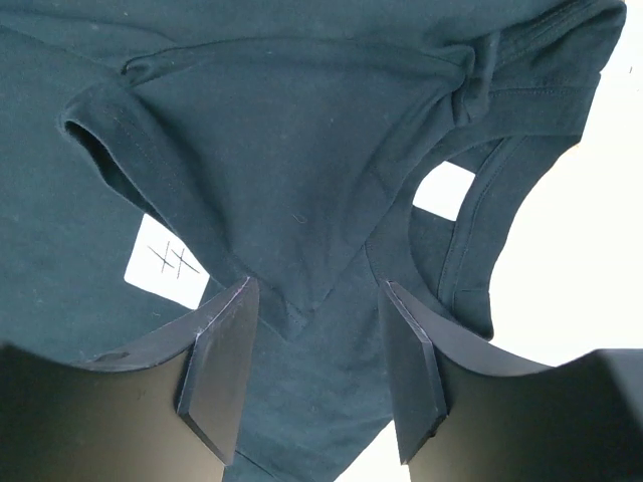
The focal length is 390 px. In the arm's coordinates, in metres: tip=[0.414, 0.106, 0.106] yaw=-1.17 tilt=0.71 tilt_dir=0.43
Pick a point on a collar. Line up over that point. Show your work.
Collar: pixel (472, 231)
Going straight down, the gripper lands at: (322, 246)
Error right in the picture ≈ 0.089 m
Error up in the picture ≈ 0.010 m
Picture right, in the arm's axes = (cos(yaw), sin(yaw)) = (cos(-1.17), sin(-1.17)) = (0.390, -0.921)
Picture up, in the arm's axes = (-sin(yaw), cos(yaw)) = (0.921, 0.390)
Move = error right × picture right + error up × picture up = 0.089 × (0.390, -0.921) + 0.010 × (0.921, 0.390) = (0.044, -0.078) m
Target = tip + move = (0.414, 0.106) + (0.044, -0.078) = (0.458, 0.028) m
Distance to move = √(0.044² + (-0.078)²) = 0.090 m
Lined up before moving (within 0.02 m)? 0.090 ≥ 0.02, so no
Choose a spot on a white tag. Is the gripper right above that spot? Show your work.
White tag: pixel (166, 263)
Going straight down, the gripper lands at: (322, 246)
Error right in the picture ≈ -0.097 m
Error up in the picture ≈ -0.012 m
Picture right, in the arm's axes = (cos(yaw), sin(yaw)) = (cos(-1.17), sin(-1.17)) = (0.390, -0.921)
Picture up, in the arm's axes = (-sin(yaw), cos(yaw)) = (0.921, 0.390)
Move = error right × picture right + error up × picture up = -0.097 × (0.390, -0.921) + (-0.012) × (0.921, 0.390) = (-0.049, 0.085) m
Target = tip + move = (0.414, 0.106) + (-0.049, 0.085) = (0.365, 0.191) m
Distance to move = √((-0.049)² + 0.085²) = 0.098 m
Lined up (within 0.02 m)? 0.098 ≥ 0.02, so no
